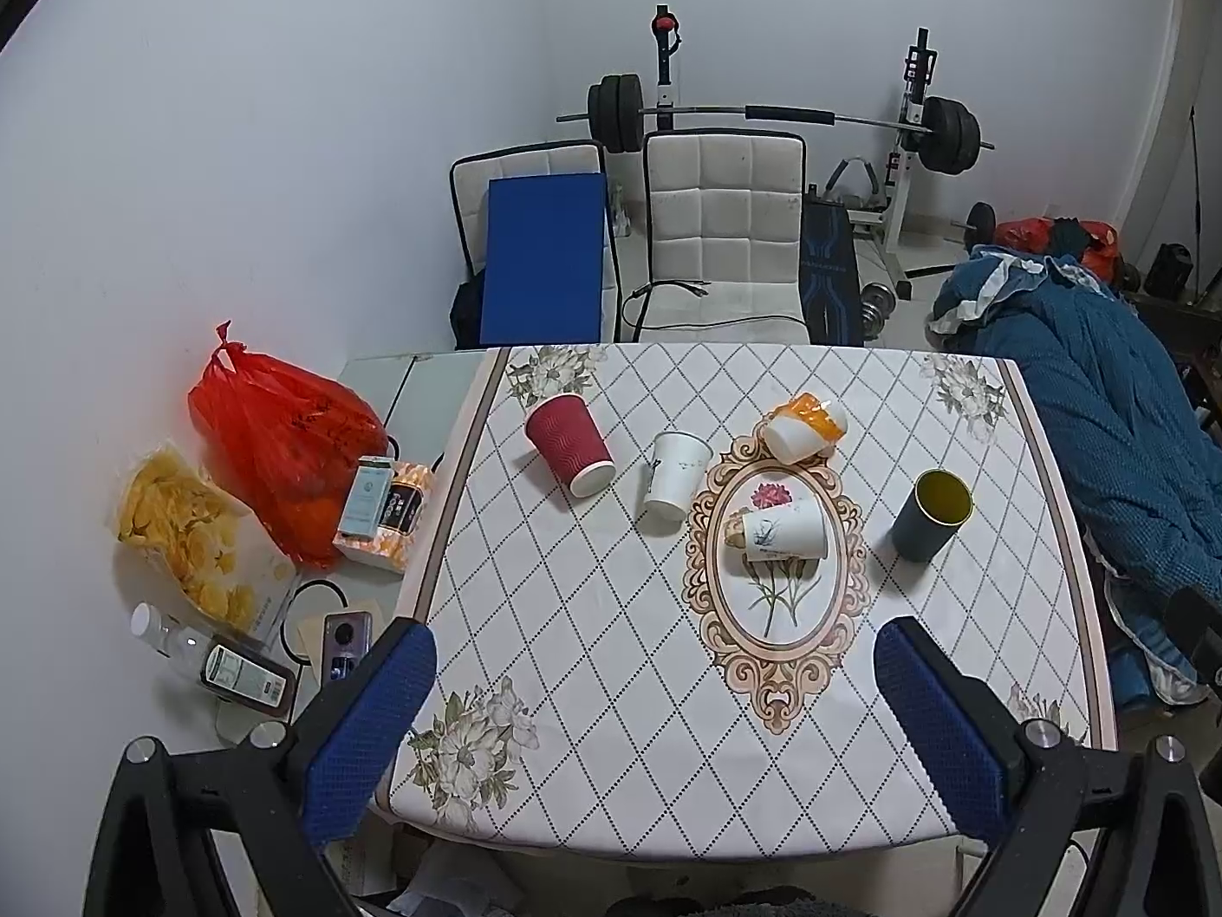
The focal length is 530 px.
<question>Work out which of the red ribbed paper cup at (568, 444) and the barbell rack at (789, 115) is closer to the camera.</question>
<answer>red ribbed paper cup</answer>
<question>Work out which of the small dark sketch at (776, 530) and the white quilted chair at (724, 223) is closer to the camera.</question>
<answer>small dark sketch</answer>
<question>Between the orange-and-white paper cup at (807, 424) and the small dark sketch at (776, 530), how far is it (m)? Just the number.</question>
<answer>0.147</answer>
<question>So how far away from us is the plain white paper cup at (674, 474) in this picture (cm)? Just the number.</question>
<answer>60.1</answer>
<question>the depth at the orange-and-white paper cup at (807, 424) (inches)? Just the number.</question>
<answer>24.4</answer>
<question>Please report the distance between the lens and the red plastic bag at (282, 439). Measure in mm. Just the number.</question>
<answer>551</answer>
